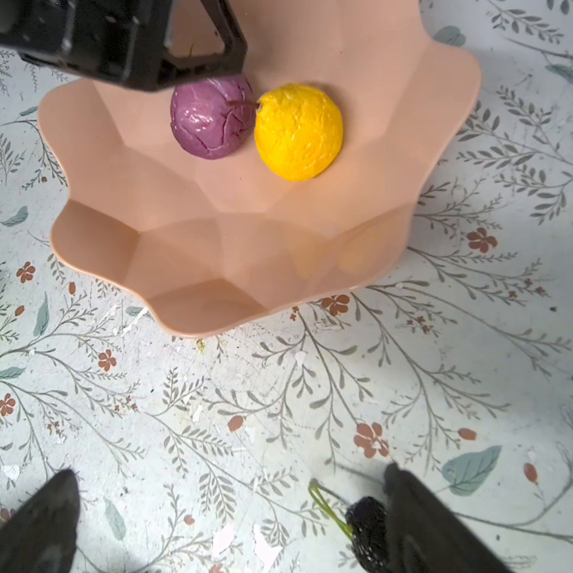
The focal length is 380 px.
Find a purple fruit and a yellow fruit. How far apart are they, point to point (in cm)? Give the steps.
Purple fruit: pixel (214, 107), depth ~ 23.2 cm
Yellow fruit: pixel (297, 125), depth ~ 21.6 cm
Gap in the image plane ~ 5.0 cm
Depth gap = 23.2 - 21.6 = 1.6 cm
Distance = sqrt(gap in the image plane**2 + depth gap**2) = sqrt(5.0**2 + 1.6**2) = 5.2 cm
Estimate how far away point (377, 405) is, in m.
0.218
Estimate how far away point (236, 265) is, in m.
0.241
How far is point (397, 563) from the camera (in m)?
0.088
